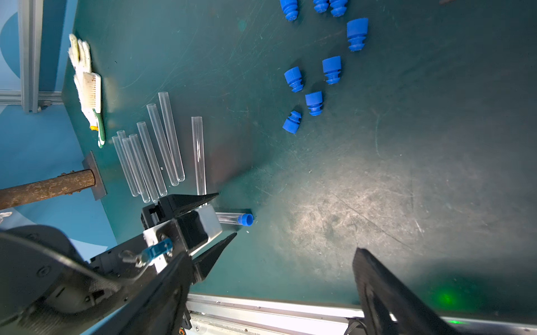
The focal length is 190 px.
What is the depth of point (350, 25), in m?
0.154
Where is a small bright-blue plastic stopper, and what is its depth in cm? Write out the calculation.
Location: (314, 98)
Opposite edges: (313, 93), (316, 115)
Apparent size = √((316 - 313)² + (115 - 93)²) = 22 px
Real size ≈ 2.1 cm
Distance from the camera = focal length × real size / apparent size = 190 × 2.1 / 22 = 18.1 cm
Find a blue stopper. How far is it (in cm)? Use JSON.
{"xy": [357, 26], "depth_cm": 15.1}
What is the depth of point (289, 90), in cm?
20.6
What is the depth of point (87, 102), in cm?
49.0
